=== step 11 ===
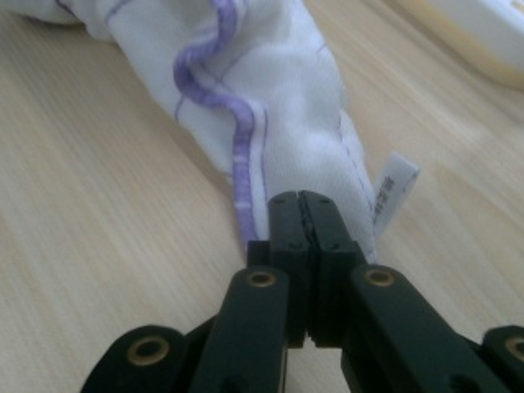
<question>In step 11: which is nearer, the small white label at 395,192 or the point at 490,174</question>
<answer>The small white label at 395,192.</answer>
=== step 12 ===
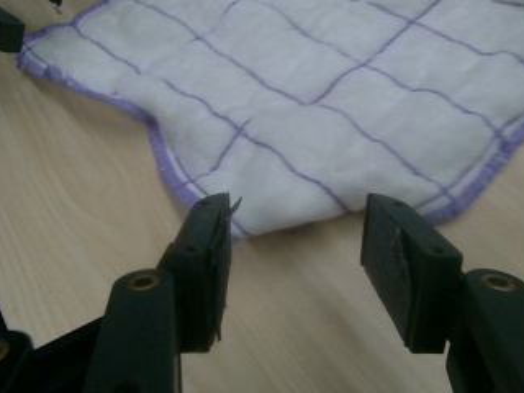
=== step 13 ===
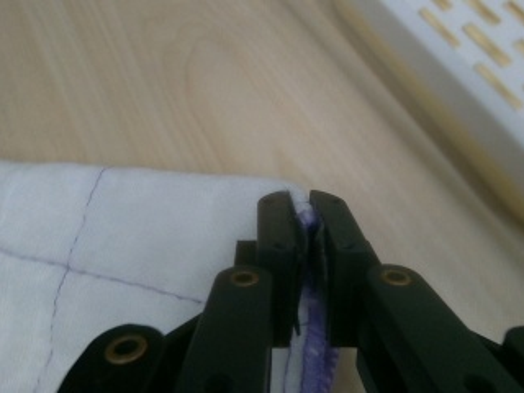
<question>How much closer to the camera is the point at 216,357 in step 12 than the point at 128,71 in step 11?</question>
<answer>0.021 metres.</answer>
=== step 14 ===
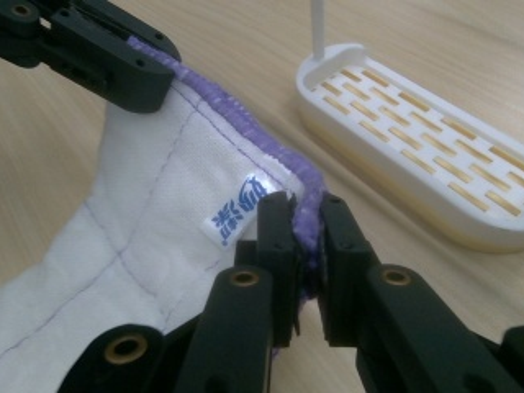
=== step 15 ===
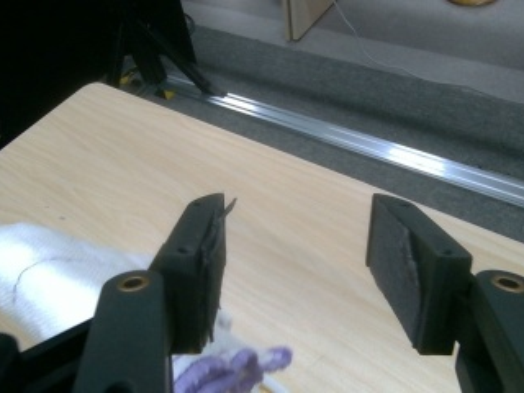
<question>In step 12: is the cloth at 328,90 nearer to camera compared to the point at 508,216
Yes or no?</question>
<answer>No.</answer>
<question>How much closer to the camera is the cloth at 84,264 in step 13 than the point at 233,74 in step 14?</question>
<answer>0.154 metres.</answer>
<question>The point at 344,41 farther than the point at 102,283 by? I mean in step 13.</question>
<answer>0.036 metres.</answer>
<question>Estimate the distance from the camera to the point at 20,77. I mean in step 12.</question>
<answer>0.227 metres.</answer>
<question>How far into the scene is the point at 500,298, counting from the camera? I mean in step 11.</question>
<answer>0.125 metres.</answer>
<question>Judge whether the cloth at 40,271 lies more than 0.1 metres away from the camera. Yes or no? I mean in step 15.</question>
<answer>Yes.</answer>
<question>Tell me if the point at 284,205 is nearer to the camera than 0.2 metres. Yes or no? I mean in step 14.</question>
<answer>Yes.</answer>
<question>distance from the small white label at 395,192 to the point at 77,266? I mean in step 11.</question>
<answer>0.105 metres.</answer>
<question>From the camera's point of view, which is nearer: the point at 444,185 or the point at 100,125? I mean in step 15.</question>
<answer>The point at 100,125.</answer>
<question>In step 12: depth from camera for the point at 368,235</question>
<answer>0.096 metres.</answer>
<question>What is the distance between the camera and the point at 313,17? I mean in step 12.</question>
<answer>0.224 metres.</answer>
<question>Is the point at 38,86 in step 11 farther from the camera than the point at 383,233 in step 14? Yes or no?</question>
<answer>No.</answer>
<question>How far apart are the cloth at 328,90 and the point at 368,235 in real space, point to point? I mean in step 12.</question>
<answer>0.117 metres.</answer>
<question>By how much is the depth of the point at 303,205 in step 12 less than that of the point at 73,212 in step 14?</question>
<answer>0.070 metres.</answer>
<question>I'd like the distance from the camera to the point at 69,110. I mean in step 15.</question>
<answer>0.543 metres.</answer>
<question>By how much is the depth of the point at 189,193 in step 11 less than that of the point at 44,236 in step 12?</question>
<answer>0.035 metres.</answer>
